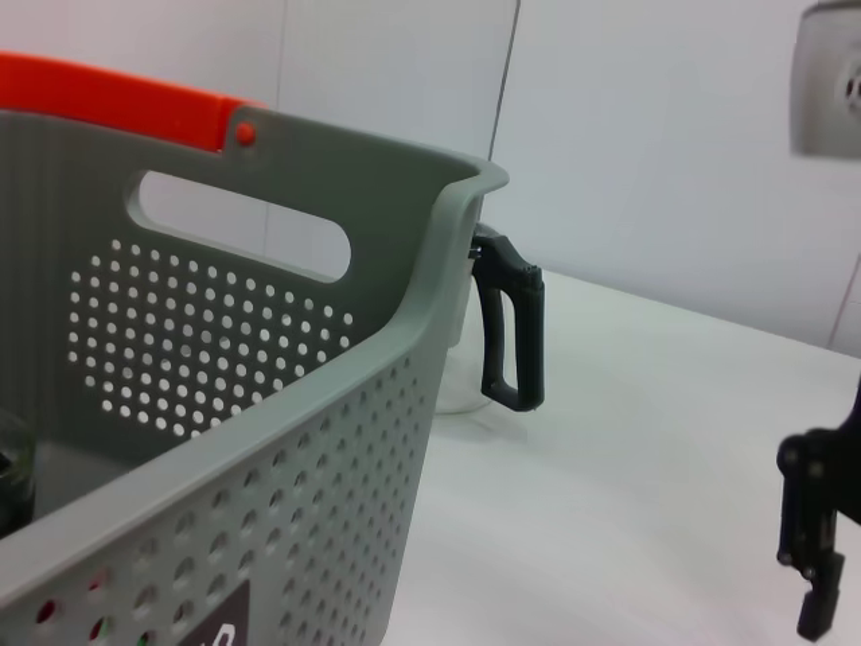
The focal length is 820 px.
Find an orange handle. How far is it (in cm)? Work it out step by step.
Position in the image: (121, 93)
Edge pixels: (113, 127), (124, 73)
Size in pixels = √((124 − 113)² + (127 − 73)²) = 55 px
Physical size ≈ 2.4 cm
Depth = focal length × physical size ÷ size in pixels = 820 × 2.4 ÷ 55 = 35.8 cm
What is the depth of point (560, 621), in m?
0.365
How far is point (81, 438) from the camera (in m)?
0.412
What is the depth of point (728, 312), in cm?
85.0
